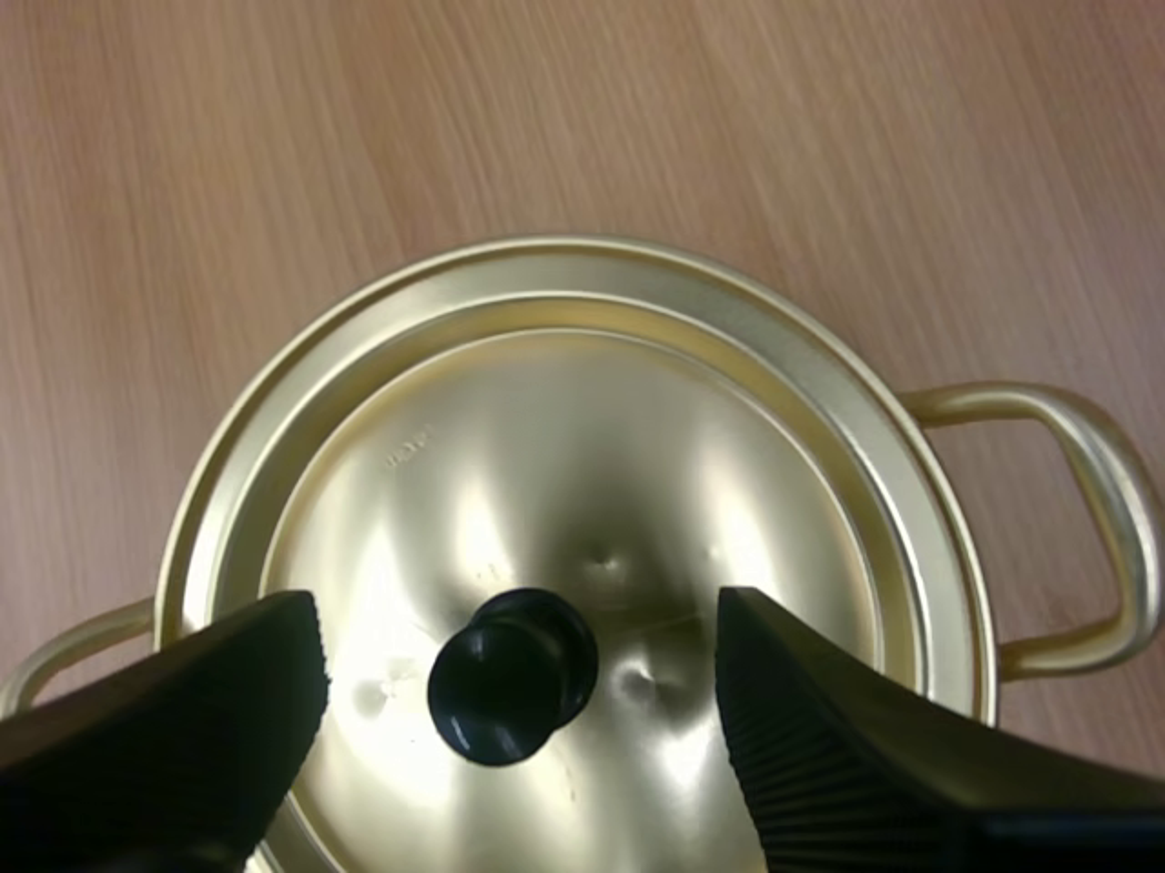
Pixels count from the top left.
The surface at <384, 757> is 6.3 centimetres above the tabletop.
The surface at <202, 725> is 13.5 centimetres above the tabletop.
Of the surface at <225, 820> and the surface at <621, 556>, the surface at <621, 556> is lower.
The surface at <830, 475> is 6.5 centimetres above the tabletop.
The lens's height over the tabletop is 21.4 centimetres.
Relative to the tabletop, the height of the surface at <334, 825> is 6.3 centimetres.
